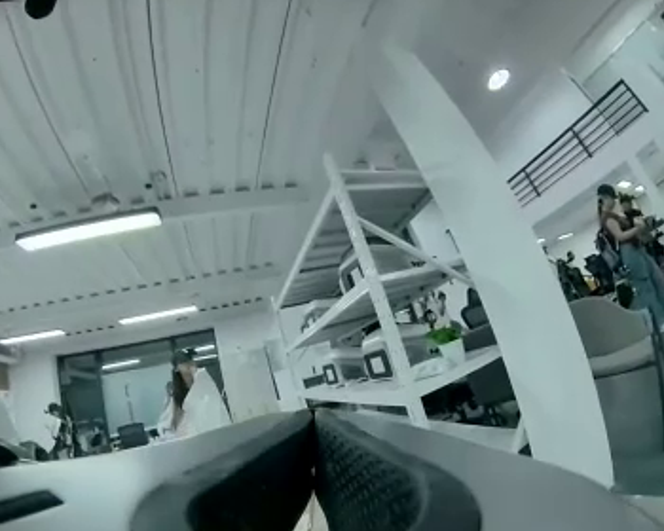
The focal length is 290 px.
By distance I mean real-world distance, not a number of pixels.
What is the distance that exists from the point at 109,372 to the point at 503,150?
30.601 ft

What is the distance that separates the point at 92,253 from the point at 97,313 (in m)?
1.58

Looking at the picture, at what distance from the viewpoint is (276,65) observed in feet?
5.12

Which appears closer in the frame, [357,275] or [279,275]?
[357,275]

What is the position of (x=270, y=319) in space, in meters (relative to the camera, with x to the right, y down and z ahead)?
(-1.148, 1.009, 5.215)

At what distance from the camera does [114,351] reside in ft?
13.79

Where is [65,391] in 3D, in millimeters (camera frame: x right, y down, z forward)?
(-4723, 2228, 3679)

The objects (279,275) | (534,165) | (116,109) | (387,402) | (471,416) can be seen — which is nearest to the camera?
(387,402)

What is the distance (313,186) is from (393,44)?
4.910 ft

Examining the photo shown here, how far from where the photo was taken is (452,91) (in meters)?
4.98

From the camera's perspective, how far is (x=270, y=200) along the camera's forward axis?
2.62 meters

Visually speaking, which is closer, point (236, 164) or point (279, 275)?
point (236, 164)

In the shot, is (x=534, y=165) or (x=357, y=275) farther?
(x=534, y=165)

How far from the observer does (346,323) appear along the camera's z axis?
1.93 m

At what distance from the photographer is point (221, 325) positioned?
4875 mm

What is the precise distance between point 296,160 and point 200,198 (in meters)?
0.93

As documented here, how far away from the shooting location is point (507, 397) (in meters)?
1.27

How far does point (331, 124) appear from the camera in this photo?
2.11m

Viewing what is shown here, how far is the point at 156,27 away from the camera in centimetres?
108.3

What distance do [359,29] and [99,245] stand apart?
304.4 centimetres

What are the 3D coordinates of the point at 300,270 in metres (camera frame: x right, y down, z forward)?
(-0.210, 0.031, 1.916)

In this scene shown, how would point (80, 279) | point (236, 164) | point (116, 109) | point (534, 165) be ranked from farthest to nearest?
point (534, 165) → point (80, 279) → point (236, 164) → point (116, 109)

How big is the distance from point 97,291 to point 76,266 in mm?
820
